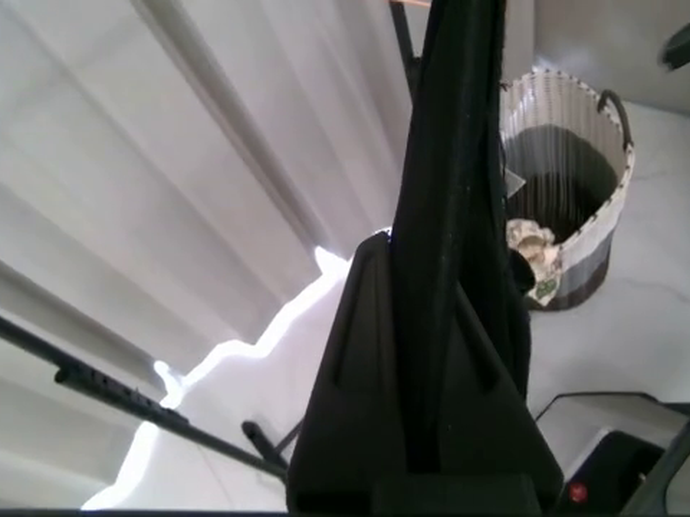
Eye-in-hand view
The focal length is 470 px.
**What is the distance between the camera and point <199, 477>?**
127.2 cm

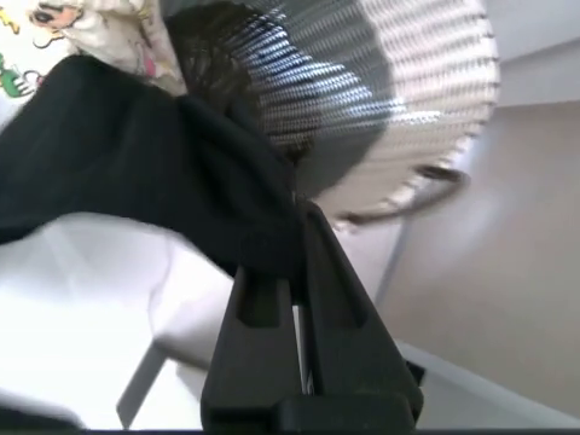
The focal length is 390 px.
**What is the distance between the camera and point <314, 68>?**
71.9 cm

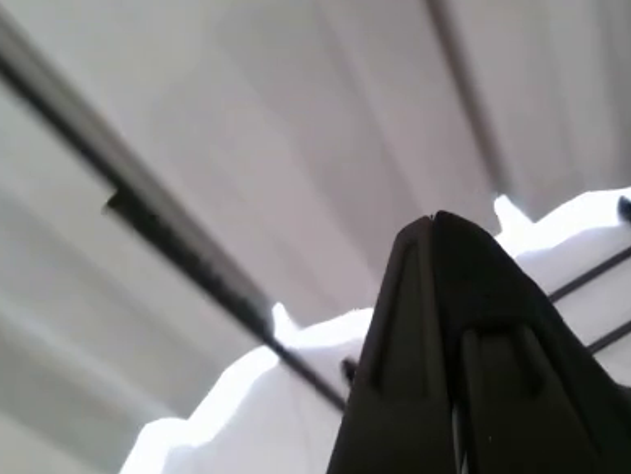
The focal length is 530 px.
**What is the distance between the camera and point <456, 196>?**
111.7 cm

